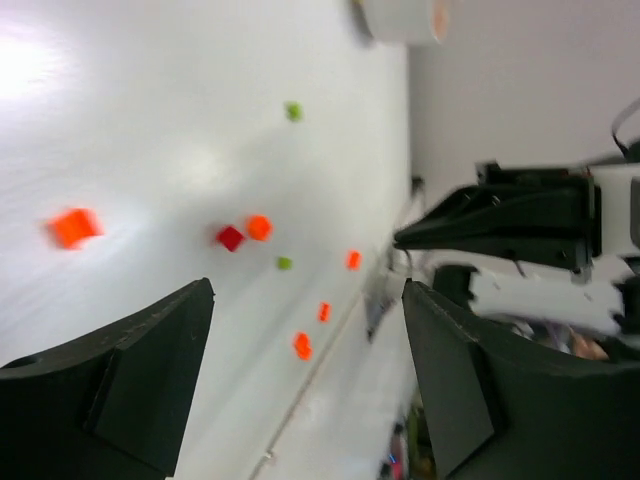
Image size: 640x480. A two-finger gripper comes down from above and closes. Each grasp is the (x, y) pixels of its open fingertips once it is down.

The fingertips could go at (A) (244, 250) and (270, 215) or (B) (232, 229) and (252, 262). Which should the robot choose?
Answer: A

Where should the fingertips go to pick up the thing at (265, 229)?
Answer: [[246, 244], [265, 211]]

